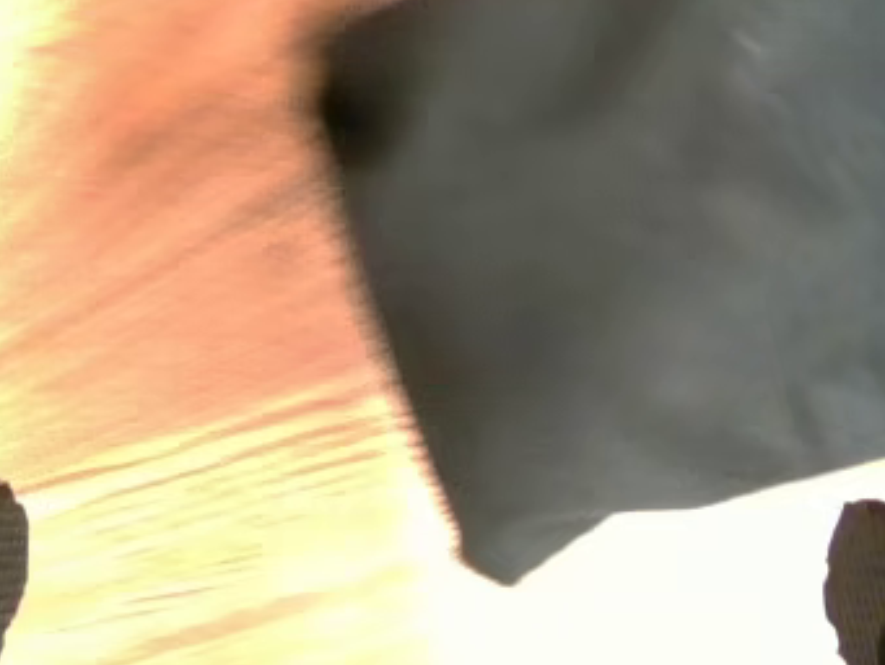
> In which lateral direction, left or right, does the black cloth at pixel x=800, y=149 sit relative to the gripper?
right
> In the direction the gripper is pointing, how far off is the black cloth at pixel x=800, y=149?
5.9 in
